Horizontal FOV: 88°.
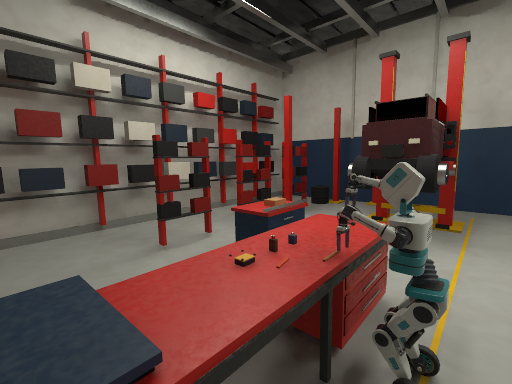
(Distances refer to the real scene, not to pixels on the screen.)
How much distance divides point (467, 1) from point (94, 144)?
9.74m

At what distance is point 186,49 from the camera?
744.1 cm

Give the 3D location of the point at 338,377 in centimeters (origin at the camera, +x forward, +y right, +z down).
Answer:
(188.8, 59.2, 133.1)

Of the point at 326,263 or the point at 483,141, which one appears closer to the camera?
the point at 326,263

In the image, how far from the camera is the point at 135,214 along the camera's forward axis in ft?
21.95

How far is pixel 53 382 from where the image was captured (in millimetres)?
782

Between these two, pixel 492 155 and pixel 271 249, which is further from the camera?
pixel 492 155

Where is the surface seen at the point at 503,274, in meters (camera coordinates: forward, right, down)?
(3.456, 3.250, 1.083)

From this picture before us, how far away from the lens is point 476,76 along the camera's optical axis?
6869 millimetres

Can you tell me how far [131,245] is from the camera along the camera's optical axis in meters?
4.91

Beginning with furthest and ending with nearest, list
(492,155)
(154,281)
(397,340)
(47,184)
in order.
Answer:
1. (492,155)
2. (47,184)
3. (397,340)
4. (154,281)

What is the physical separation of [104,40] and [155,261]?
5.15 metres

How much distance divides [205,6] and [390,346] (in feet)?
28.31

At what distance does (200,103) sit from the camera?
738.6 centimetres

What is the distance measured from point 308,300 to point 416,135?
431.1 cm

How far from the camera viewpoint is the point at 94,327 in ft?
3.40

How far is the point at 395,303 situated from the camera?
2.82 metres

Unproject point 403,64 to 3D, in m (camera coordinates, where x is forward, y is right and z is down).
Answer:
(7.928, 4.443, -3.841)

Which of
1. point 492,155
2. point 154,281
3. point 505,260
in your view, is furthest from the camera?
point 492,155

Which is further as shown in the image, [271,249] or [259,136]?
[259,136]

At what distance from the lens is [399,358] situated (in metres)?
1.64

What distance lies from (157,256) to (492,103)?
28.497 feet

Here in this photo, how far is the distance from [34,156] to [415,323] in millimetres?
6530
